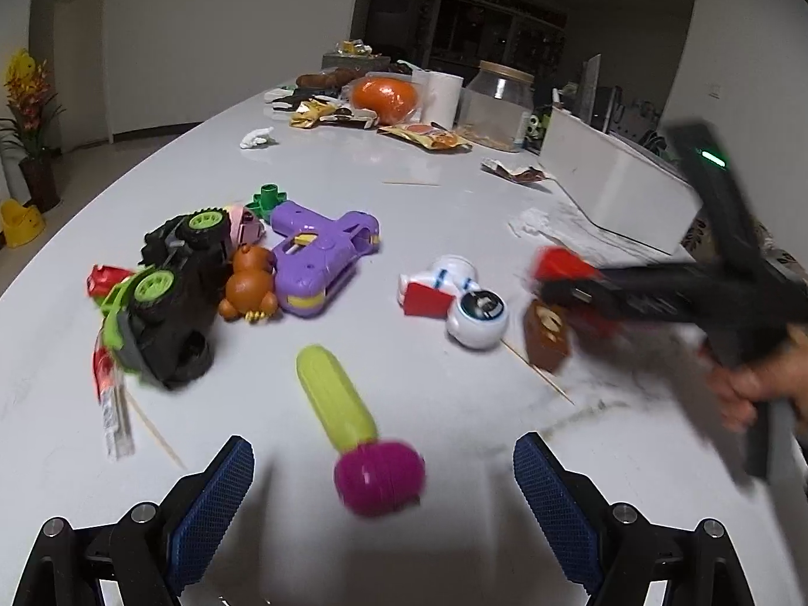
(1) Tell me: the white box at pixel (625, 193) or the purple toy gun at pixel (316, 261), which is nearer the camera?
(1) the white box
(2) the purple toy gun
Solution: 2
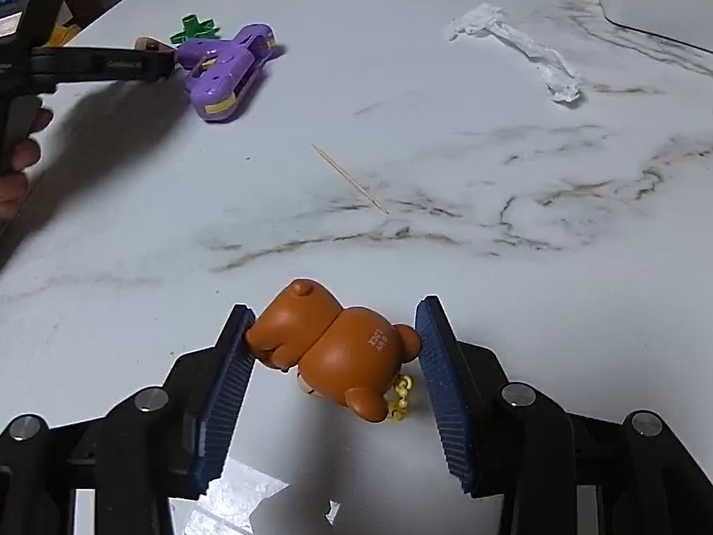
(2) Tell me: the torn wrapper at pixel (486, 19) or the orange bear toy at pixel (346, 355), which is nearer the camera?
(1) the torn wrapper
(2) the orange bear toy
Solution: 2
